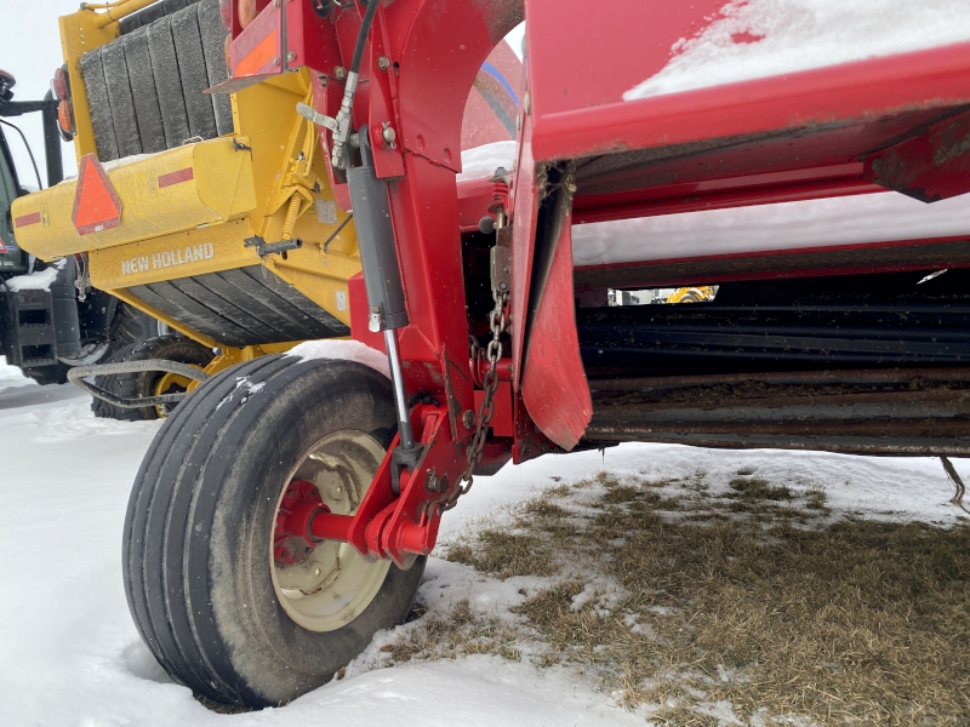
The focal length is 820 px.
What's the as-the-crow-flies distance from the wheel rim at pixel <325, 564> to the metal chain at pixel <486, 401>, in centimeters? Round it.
46 centimeters
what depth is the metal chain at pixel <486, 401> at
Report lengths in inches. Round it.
65 inches
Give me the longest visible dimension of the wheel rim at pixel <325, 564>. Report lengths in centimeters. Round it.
39 centimeters
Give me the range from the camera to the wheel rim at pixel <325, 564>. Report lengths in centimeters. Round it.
165 centimeters
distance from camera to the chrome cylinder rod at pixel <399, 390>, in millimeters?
1547 millimeters
